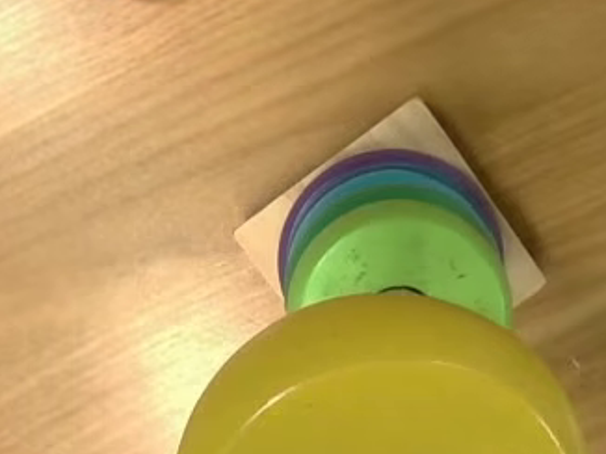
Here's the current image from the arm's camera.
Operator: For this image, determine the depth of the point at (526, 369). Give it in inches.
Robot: 2.8in.
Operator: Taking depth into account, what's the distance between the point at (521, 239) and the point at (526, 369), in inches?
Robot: 8.5in.
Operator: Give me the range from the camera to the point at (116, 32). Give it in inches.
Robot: 11.2in.
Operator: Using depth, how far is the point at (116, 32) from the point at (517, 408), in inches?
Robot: 9.8in.
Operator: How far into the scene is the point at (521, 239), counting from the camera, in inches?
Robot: 11.0in.
